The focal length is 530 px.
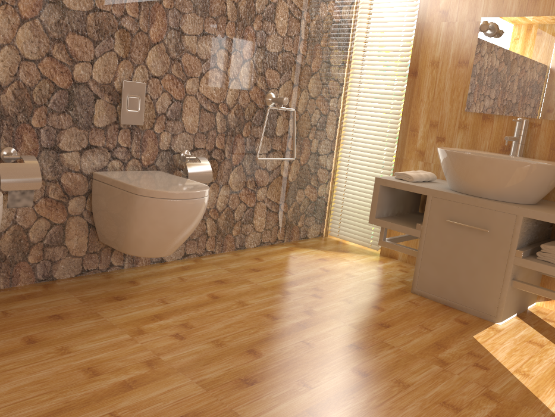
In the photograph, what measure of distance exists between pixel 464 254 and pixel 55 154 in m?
1.97

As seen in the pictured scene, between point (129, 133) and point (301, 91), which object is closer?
point (129, 133)

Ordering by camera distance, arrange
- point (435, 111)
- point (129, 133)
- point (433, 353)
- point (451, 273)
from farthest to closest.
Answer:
point (435, 111) → point (451, 273) → point (129, 133) → point (433, 353)

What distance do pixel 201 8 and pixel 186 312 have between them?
1.50m

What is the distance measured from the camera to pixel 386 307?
2588 mm

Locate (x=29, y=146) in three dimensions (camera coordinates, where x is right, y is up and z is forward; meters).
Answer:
(-1.03, 0.26, 2.18)

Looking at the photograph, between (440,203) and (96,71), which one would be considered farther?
(440,203)

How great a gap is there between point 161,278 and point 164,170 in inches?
21.6

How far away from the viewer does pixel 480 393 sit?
1.86 metres

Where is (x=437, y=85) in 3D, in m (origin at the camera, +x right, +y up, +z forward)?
(0.97, 0.74, 3.19)

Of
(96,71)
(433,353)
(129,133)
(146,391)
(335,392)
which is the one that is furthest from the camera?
(129,133)

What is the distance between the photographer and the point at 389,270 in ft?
10.5

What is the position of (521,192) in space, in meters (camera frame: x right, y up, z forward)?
(1.15, 0.07, 2.50)

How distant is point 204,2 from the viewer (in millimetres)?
2645

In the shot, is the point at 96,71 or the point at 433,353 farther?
the point at 96,71

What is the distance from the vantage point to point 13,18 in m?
2.03

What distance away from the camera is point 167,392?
64.5 inches

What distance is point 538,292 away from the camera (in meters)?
2.42

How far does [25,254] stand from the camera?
7.43 ft

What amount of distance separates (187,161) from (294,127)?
740 millimetres

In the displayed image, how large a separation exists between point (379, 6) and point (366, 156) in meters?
0.97

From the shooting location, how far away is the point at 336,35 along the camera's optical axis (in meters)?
3.43

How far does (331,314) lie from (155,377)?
0.95 m
